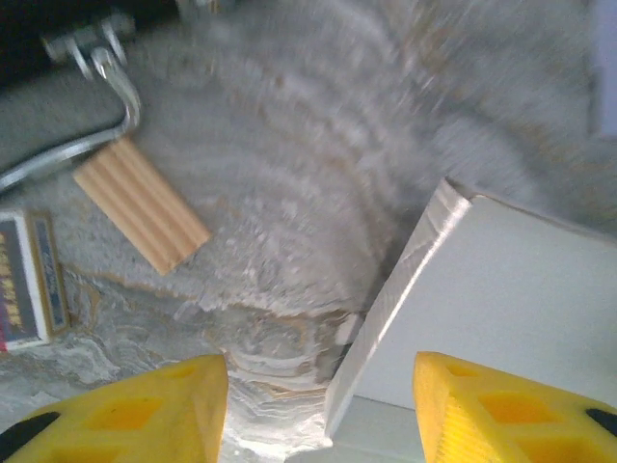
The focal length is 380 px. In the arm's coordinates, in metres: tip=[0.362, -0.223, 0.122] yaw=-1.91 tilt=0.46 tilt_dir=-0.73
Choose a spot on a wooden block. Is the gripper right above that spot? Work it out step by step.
Wooden block: pixel (125, 185)
Where the gripper would land: (280, 294)
Gap right in the picture: about -0.071 m
Gap up in the picture: about 0.054 m
Picture right, in the arm's axes = (cos(yaw), sin(yaw)) = (cos(-1.91), sin(-1.91)) = (-0.333, -0.943)
Picture up, in the arm's axes = (-sin(yaw), cos(yaw)) = (0.943, -0.333)
Move = gap right * picture right + gap up * picture up = -0.071 * (-0.333, -0.943) + 0.054 * (0.943, -0.333) = (0.075, 0.049) m
New position = tip + move = (0.362, -0.223) + (0.075, 0.049) = (0.437, -0.174) m
Distance to move = sqrt(0.075^2 + 0.049^2) = 0.090 m
Lined up (within 0.02 m)? 0.090 >= 0.02, so no
